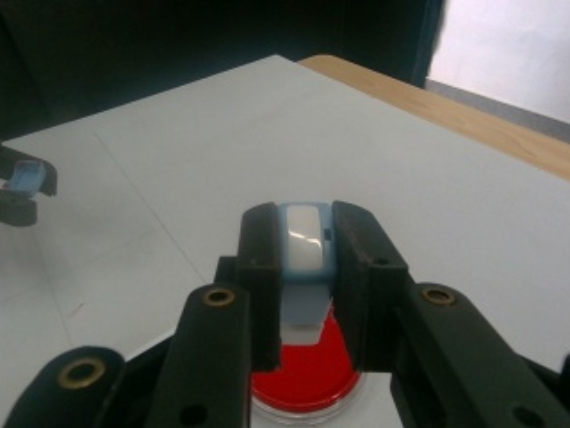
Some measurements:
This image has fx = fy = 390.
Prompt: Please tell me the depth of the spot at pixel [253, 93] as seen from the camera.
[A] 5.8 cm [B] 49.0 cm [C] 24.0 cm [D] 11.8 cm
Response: B

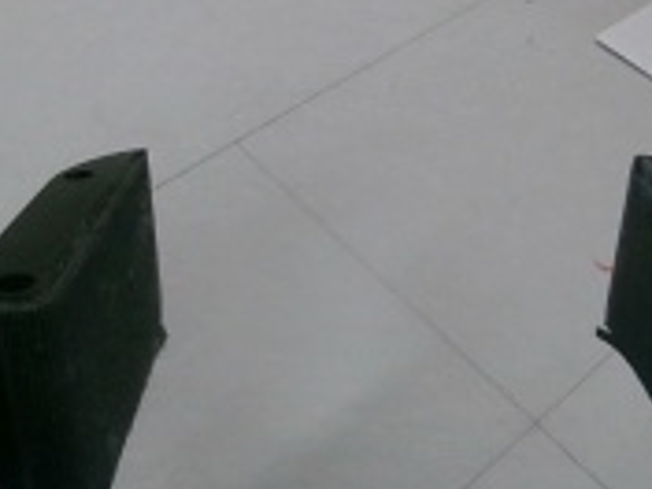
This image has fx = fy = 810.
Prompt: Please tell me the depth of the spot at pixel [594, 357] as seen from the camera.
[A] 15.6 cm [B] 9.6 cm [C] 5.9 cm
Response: A

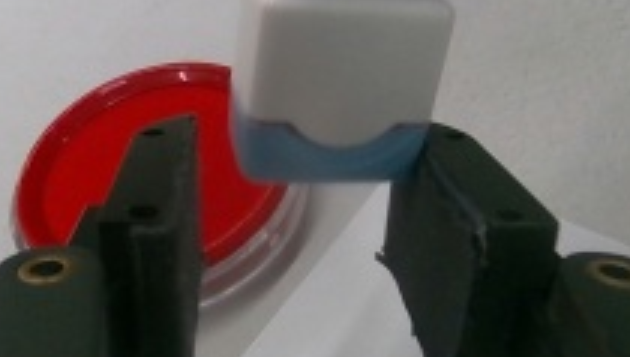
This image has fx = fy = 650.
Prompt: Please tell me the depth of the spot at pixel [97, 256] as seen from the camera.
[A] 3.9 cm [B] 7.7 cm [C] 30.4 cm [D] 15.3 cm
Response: B

